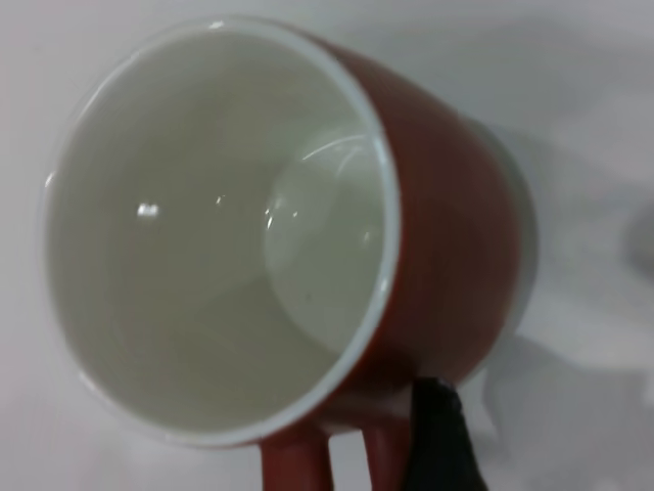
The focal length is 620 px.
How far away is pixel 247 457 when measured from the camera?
0.182 meters

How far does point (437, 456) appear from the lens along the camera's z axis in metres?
0.092

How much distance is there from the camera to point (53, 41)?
218 millimetres

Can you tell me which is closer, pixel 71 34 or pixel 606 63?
pixel 606 63

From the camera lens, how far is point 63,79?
21.6 cm

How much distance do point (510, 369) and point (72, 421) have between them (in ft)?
0.489

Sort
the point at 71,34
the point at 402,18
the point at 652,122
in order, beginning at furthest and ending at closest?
the point at 71,34 → the point at 402,18 → the point at 652,122

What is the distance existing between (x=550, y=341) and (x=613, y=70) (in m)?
0.063

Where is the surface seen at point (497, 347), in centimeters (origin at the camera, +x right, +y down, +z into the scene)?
(4.2, 2.3, 15.0)

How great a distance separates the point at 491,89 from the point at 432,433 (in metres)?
0.088

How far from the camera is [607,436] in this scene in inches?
5.50

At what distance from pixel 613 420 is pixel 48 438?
0.182 metres

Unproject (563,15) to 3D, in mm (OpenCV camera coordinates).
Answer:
(55, -54, 144)

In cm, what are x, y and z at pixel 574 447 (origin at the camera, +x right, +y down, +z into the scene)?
(5.8, 4.5, 14.3)

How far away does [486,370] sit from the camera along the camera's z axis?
15.2cm

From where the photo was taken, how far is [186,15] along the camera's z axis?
19.3 centimetres

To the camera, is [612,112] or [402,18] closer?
[612,112]

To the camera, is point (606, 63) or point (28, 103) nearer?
point (606, 63)

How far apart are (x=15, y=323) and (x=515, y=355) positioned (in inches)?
6.93

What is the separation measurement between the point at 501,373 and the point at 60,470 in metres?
0.157

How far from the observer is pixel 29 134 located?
0.734 ft

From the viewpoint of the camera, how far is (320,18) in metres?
0.171

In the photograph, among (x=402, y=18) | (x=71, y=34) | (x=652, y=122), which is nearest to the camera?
(x=652, y=122)
